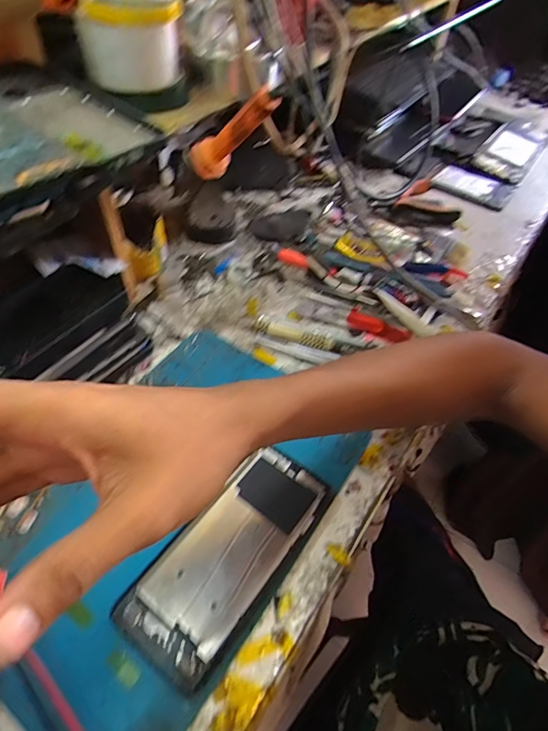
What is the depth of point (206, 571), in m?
0.306
